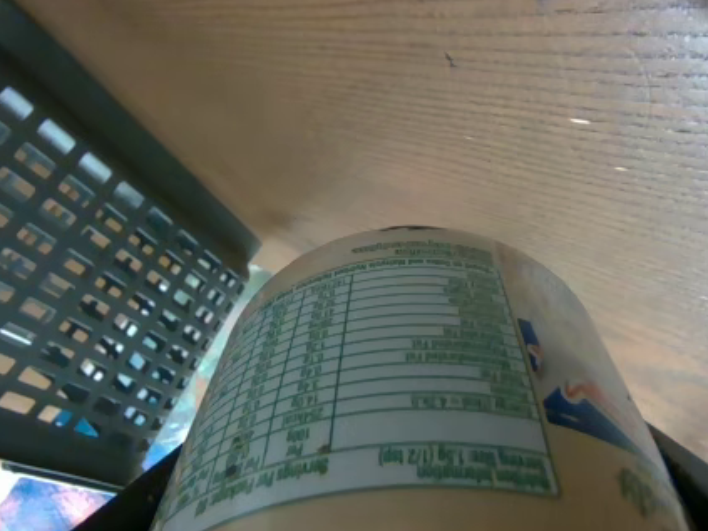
Tell me if point x=221, y=444 is nearer to the camera than 0.08 m. True or false?
True.
What distance separates point x=675, y=2 from the camera? Tell me briefly.
The z-distance from the camera to point x=675, y=2 is 0.091 m.
How far from the camera would you say point x=605, y=193 is? Answer in a sentence.
The estimated depth of point x=605, y=193 from the camera is 0.149 m.
depth check: point x=425, y=97 vs point x=514, y=314, which is farther
Answer in a sentence.
In this photo, of point x=425, y=97 and point x=514, y=314, the more distant one is point x=425, y=97.
I'd like the distance from the camera to point x=502, y=94. Answer in a sentence.
In this image, the depth of point x=502, y=94 is roughly 0.143 m.
From the camera, how far is point x=143, y=186? Tell me briefly.
The photo places point x=143, y=186 at a depth of 0.483 m.
